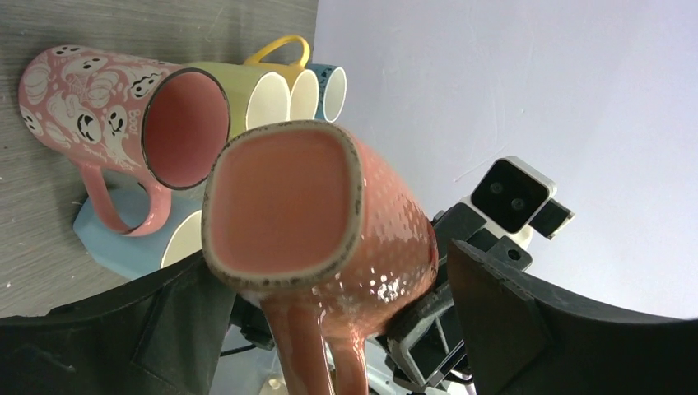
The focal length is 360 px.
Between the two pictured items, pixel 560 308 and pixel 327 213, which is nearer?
pixel 560 308

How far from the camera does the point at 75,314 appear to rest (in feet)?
0.217

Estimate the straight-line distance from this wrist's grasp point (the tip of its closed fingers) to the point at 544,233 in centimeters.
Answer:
16.4

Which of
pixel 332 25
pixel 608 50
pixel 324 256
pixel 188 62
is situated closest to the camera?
pixel 324 256

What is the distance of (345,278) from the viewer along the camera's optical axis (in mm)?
98

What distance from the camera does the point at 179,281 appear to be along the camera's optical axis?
95 millimetres

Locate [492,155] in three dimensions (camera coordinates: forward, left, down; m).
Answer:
(0.637, -0.258, -0.079)

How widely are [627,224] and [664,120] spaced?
0.176 metres

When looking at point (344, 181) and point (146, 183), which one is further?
point (146, 183)

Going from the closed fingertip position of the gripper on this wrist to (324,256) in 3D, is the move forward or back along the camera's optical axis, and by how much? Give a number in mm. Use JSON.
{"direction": "back", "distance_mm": 56}

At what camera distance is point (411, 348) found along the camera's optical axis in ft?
0.636

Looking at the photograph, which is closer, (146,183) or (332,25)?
(146,183)

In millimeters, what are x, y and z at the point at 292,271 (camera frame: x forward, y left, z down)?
(94, 15, 19)

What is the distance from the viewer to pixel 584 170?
0.597 meters

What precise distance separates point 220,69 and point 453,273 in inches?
12.04

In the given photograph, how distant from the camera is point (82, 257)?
0.326 metres

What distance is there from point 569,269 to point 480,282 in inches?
26.59

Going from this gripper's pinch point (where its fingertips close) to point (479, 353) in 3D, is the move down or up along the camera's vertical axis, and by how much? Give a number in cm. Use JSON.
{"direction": "down", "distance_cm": 3.0}

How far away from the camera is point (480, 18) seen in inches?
22.37

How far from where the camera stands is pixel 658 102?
534mm

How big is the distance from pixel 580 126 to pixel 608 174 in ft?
0.315

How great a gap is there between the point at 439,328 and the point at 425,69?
1.736 ft

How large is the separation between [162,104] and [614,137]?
2.114ft

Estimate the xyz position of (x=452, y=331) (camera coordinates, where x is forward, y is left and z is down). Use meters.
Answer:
(0.199, -0.058, 0.074)

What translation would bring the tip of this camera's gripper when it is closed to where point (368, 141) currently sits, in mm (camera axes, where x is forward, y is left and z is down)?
(549, -40, -133)

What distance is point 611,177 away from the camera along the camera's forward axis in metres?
0.588

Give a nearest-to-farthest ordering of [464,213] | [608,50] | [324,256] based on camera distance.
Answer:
[324,256] → [464,213] → [608,50]
